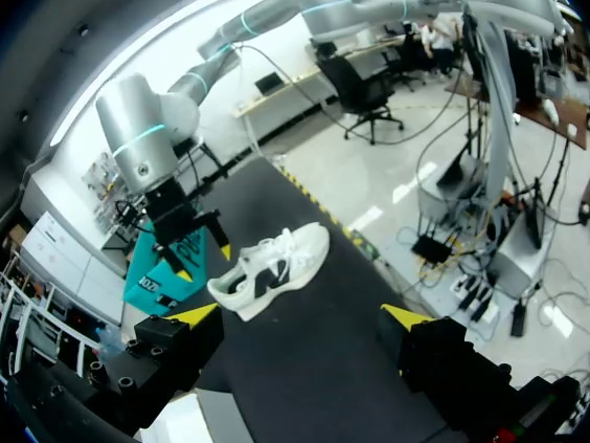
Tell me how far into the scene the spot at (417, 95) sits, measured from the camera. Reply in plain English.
Estimated at 2.34 meters.
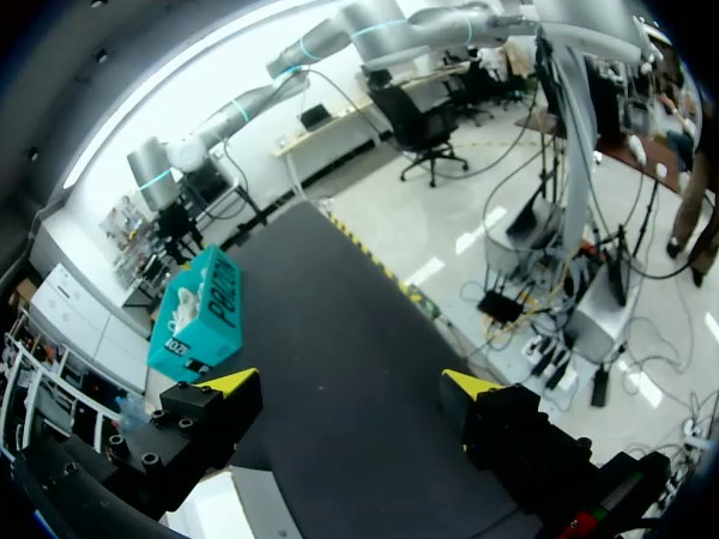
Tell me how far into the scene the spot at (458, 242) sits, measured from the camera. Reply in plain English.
Estimated at 1.54 meters.
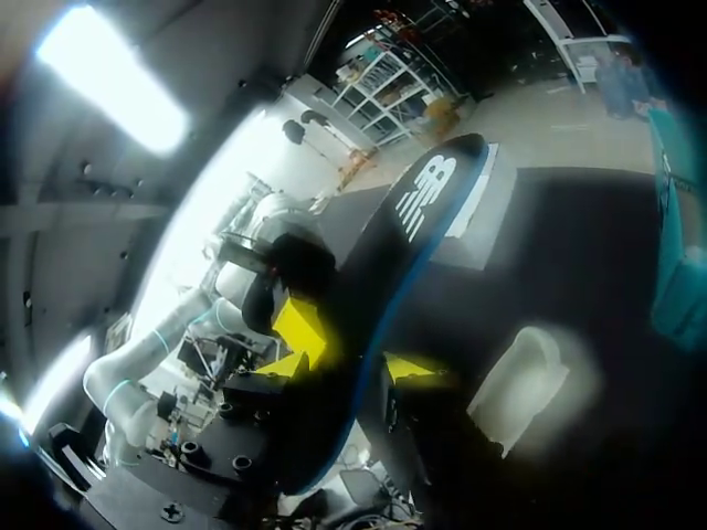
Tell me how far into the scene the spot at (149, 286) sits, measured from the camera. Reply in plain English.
Estimated at 3.55 meters.
